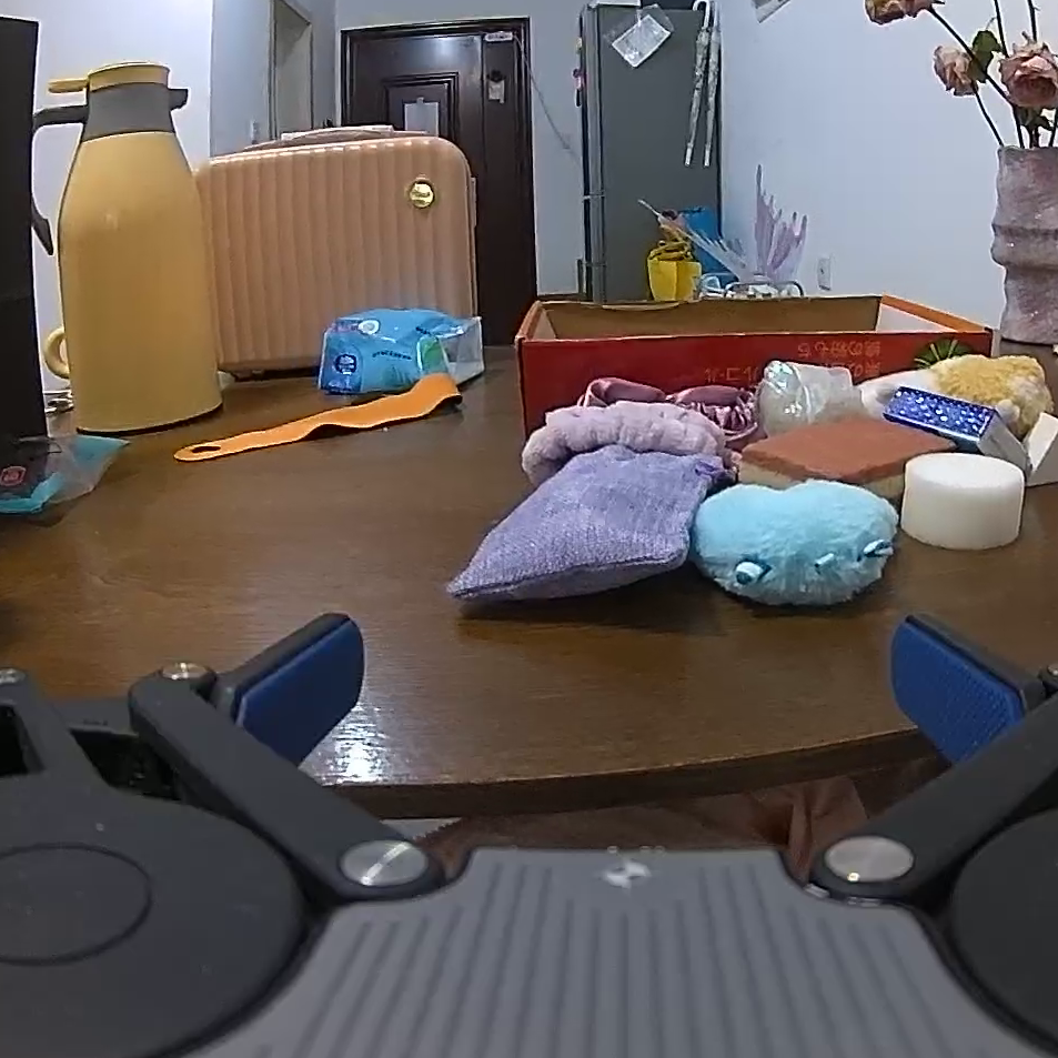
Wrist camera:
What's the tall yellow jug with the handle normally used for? It's normally used to keep drinks hot or cold and pour them.
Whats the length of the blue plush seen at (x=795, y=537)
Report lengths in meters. The estimate for the length of the blue plush seen at (x=795, y=537) is 0.081 meters.
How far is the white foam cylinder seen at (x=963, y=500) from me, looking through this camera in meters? From where the picture was taken, the white foam cylinder seen at (x=963, y=500) is about 0.362 meters away.
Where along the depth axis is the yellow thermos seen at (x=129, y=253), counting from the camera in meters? Seen from the camera, the yellow thermos seen at (x=129, y=253) lies at a depth of 0.584 meters.
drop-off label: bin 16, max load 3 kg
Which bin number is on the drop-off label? The drop-off label says bin 16.
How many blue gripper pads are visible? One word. Two
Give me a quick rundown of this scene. A dark wooden table indoors holds a loose pile of small soft and household items in front of an open box, with a jug and a suitcase towards the left. A vase of flowers stands on the right, and a door and a tall grey cabinet or fridge are in the background. The gripper is open in the foreground.
